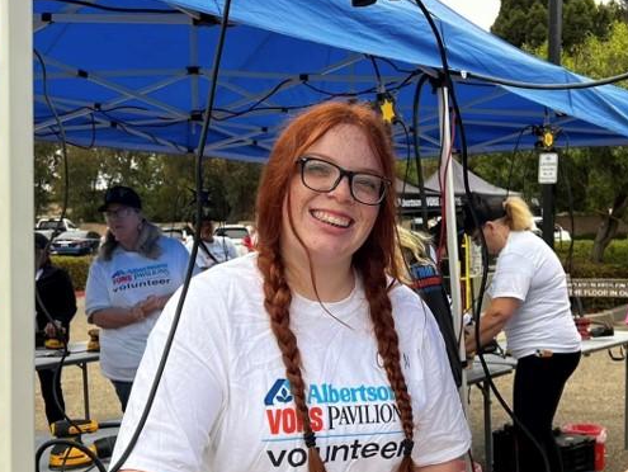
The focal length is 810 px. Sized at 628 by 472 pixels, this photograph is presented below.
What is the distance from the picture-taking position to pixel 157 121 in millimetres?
8752

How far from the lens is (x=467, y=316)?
19.3ft

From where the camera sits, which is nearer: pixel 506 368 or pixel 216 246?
pixel 506 368

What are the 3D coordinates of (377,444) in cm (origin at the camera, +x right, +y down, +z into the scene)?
(11, 37, 141)

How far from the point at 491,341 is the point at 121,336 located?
2.42 meters

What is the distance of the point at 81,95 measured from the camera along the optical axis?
7627 millimetres

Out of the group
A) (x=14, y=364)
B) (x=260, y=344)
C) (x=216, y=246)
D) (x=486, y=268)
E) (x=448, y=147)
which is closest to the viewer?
(x=14, y=364)

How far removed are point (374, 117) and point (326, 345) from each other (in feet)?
1.39

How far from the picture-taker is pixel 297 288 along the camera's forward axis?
1.46 metres

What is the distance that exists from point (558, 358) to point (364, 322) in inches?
141

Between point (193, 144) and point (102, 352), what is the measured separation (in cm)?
487

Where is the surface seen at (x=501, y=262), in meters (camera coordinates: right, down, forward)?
(1.12, 0.16, 4.79)

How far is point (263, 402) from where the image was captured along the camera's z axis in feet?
4.37

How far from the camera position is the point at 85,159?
1265 inches

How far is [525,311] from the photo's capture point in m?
4.77

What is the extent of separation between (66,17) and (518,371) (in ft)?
10.7

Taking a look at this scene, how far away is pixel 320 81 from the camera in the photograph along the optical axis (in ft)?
25.0

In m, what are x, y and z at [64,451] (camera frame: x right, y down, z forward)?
(-1.06, 0.92, 3.49)

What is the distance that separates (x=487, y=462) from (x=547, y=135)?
3.46 meters

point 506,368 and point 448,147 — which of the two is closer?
point 448,147

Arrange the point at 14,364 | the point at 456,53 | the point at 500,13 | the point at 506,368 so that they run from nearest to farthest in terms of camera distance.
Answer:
the point at 14,364 → the point at 456,53 → the point at 506,368 → the point at 500,13

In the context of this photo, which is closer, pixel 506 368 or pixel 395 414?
pixel 395 414

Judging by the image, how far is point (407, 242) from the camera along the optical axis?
347 cm
